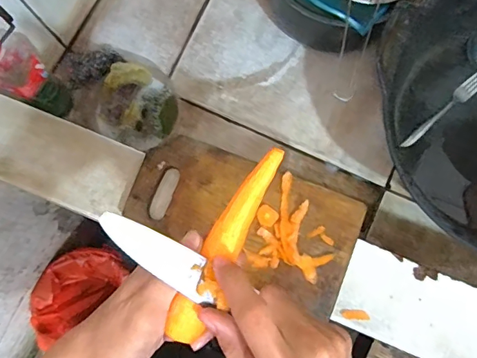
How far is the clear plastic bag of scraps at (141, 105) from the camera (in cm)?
70.6
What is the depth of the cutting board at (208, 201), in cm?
54.5
